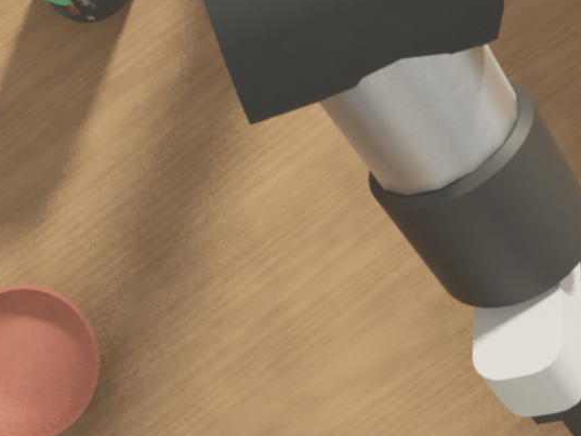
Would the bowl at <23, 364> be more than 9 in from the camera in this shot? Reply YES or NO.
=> YES
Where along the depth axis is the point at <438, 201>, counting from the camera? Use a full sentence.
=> The z-distance from the camera to the point at <438, 201> is 9.9 in.
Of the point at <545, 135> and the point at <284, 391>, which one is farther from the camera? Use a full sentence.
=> Between the point at <284, 391> and the point at <545, 135>, the greater distance from the camera belongs to the point at <284, 391>.
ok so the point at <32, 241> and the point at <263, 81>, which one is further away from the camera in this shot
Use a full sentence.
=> Out of the point at <32, 241> and the point at <263, 81>, the one further from the camera is the point at <32, 241>.
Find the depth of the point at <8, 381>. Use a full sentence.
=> Seen from the camera, the point at <8, 381> lies at a depth of 19.7 in.
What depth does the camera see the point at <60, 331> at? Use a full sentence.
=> Seen from the camera, the point at <60, 331> lies at a depth of 19.7 in.
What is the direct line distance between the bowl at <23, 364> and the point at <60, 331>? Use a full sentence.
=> The direct distance between the bowl at <23, 364> and the point at <60, 331> works out to 1.3 in.
